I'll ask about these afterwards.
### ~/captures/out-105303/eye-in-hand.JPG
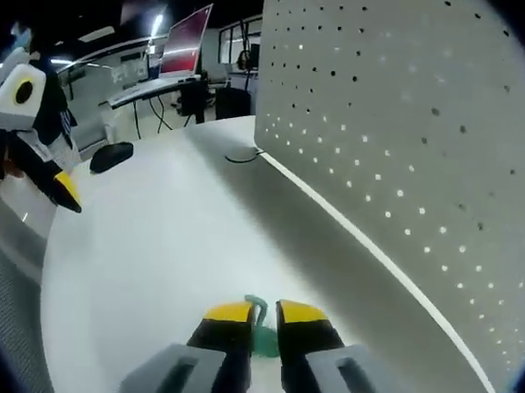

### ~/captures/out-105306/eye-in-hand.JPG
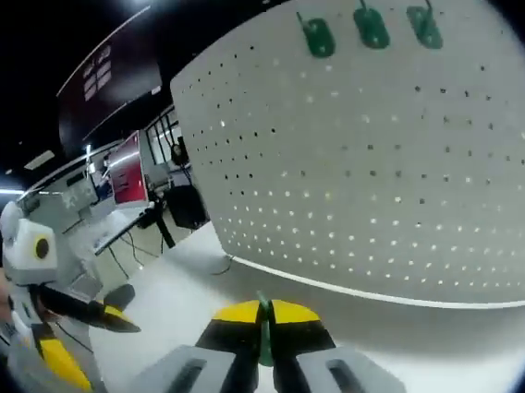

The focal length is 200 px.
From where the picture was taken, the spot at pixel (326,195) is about 206 mm away.
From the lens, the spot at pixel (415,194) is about 142 mm away.
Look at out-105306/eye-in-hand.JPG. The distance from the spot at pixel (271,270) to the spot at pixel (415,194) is 271 mm.
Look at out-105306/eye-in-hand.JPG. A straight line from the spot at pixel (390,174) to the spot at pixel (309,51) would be 140 mm long.
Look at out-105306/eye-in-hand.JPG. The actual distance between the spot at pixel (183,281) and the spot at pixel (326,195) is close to 334 mm.
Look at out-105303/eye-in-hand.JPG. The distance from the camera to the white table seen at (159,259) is 160 mm.
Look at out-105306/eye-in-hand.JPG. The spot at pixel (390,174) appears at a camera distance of 153 mm.
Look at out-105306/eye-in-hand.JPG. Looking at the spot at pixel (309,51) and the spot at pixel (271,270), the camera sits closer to the spot at pixel (309,51).
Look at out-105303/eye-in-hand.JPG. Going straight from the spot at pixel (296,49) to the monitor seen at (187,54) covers 467 mm.
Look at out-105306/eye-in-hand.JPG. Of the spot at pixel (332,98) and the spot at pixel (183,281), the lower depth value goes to the spot at pixel (332,98).
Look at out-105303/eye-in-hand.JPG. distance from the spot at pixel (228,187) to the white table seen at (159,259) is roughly 128 mm
